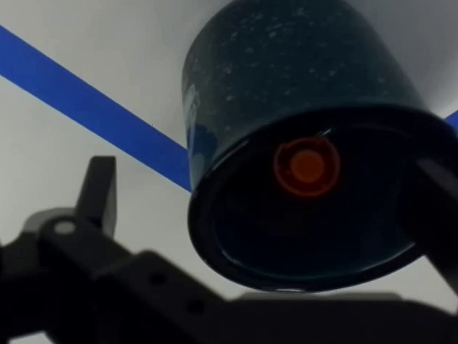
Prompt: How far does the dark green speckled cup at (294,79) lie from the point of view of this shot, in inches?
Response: Around 7.3 in.

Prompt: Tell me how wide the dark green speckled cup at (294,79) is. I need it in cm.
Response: Around 10.0 cm.

